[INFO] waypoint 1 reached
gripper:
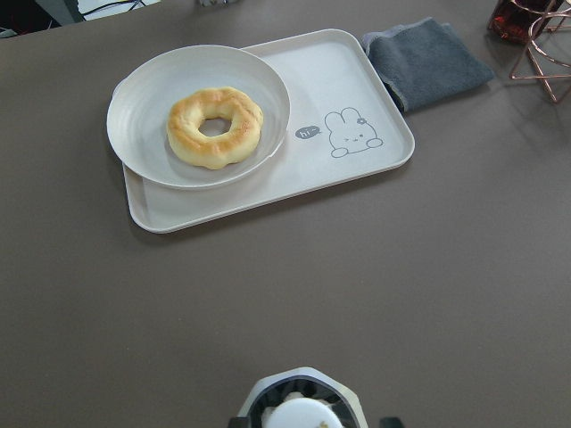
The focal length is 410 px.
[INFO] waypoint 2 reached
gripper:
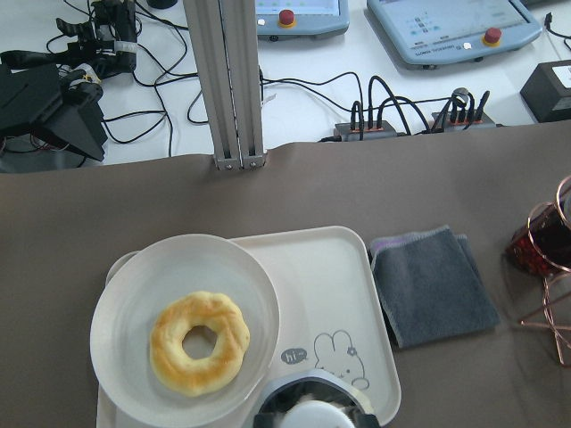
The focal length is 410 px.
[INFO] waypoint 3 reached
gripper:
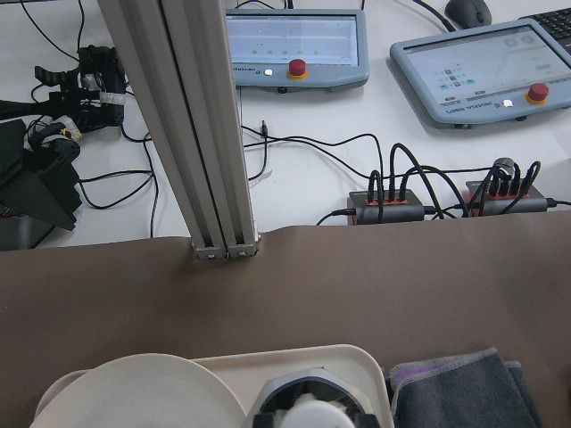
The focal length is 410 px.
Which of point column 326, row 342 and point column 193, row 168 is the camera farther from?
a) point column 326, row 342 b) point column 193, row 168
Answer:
a
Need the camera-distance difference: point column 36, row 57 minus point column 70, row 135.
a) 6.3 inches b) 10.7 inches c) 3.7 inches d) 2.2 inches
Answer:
a
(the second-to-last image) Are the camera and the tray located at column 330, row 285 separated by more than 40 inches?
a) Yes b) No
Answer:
b
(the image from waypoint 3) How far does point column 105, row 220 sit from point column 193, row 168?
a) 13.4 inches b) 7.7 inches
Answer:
a
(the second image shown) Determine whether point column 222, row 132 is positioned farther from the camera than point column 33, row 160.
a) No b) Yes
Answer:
a
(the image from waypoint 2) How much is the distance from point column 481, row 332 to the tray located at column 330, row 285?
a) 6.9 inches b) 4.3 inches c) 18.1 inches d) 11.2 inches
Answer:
a
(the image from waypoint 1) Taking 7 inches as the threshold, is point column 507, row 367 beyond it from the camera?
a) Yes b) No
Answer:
a
